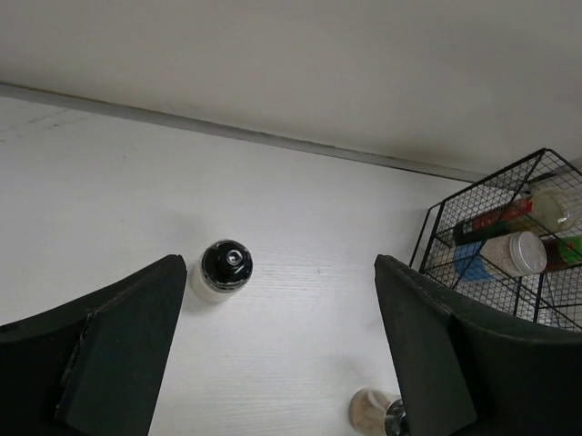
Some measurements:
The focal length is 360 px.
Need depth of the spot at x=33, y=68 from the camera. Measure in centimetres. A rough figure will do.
46 centimetres
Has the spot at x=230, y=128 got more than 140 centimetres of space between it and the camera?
no
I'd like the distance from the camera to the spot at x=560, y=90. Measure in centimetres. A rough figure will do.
53 centimetres
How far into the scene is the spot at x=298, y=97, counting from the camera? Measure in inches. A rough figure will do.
21 inches
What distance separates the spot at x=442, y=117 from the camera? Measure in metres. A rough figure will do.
0.59 metres
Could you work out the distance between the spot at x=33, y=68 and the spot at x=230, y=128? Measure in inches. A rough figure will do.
11 inches
